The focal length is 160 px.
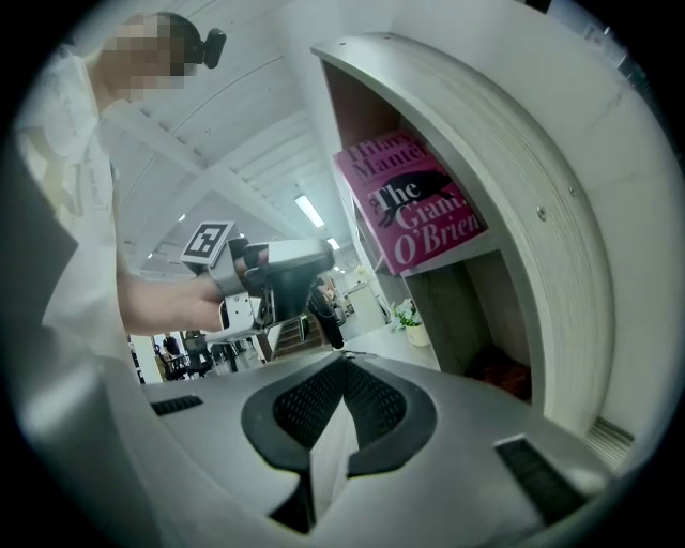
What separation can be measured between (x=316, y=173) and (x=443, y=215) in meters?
2.543

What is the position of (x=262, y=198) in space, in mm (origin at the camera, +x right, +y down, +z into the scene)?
(-1238, -1138, 2218)

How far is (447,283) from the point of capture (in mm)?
292

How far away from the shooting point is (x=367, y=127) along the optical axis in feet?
0.795

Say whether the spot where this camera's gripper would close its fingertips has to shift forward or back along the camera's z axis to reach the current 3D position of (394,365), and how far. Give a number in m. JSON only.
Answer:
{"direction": "back", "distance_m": 0.023}

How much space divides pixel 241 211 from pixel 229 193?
45.4 centimetres

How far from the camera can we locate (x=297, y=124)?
4.421ft

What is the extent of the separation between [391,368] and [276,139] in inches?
86.97

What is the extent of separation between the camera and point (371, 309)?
1.941 m

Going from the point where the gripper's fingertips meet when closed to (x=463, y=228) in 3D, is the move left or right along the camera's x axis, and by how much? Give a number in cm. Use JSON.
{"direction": "right", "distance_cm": 19.2}

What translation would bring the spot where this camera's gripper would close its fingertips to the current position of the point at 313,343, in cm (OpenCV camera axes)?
(-56.5, 131.4, 281.8)

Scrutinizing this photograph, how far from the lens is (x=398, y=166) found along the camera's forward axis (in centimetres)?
23.5

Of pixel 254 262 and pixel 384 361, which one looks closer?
pixel 384 361

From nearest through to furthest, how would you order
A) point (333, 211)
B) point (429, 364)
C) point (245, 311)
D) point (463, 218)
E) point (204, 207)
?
point (245, 311), point (463, 218), point (429, 364), point (204, 207), point (333, 211)

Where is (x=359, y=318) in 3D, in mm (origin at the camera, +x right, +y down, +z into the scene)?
(201, 575, 1946)

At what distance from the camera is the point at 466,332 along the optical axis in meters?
0.277

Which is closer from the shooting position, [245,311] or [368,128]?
[245,311]

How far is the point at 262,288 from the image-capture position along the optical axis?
0.186m

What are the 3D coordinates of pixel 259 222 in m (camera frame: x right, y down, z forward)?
(-1.439, -0.865, 2.540)

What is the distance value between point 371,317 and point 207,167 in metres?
2.587

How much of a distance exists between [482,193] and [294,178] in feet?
8.683

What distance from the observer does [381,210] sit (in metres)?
0.234

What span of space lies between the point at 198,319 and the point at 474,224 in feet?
1.314

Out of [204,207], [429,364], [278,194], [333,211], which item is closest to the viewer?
[429,364]

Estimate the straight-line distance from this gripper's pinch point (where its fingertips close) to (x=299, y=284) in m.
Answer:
0.117

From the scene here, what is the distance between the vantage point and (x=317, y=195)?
2739mm

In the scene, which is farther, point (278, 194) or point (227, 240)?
point (278, 194)
